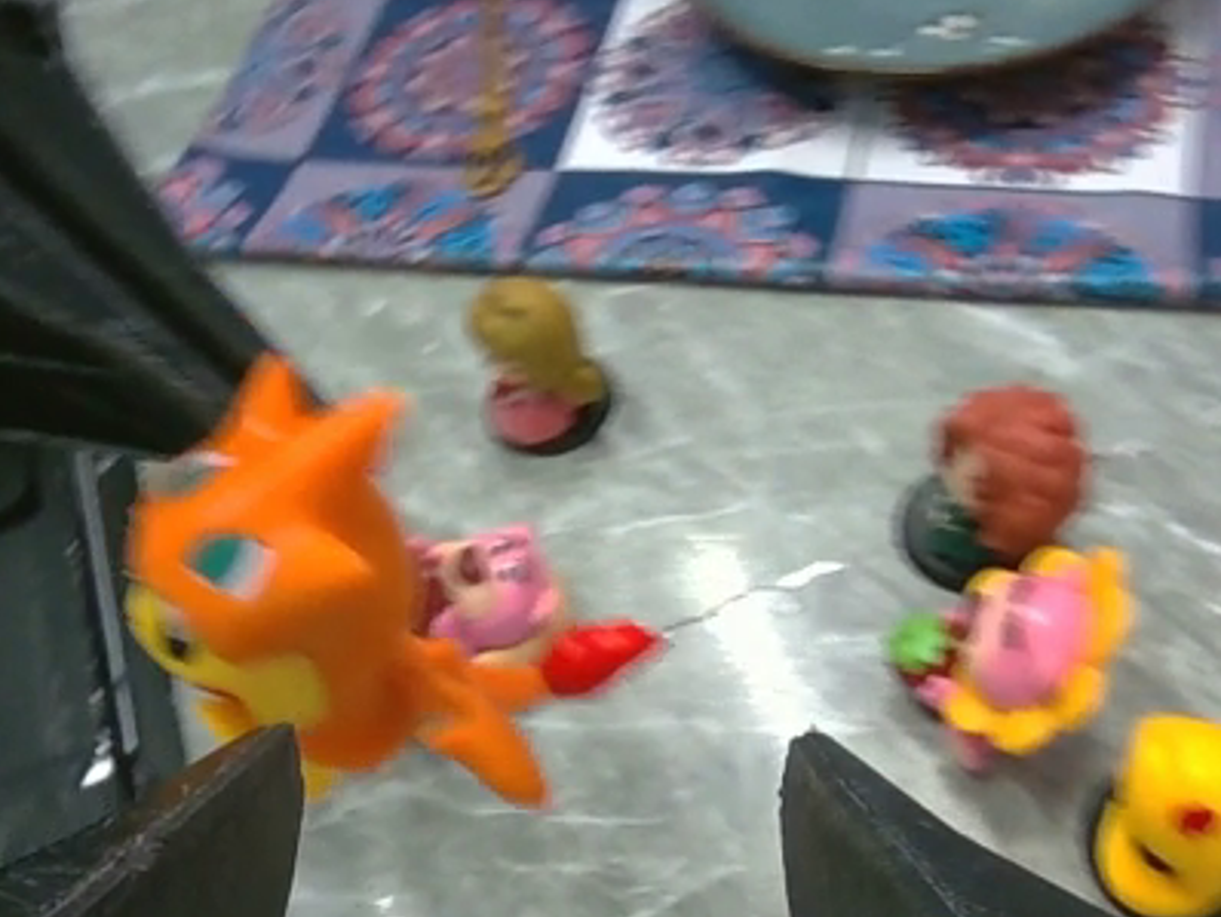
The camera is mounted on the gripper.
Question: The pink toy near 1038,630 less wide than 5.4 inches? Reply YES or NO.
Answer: YES

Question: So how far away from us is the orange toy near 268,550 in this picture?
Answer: 6.1 inches

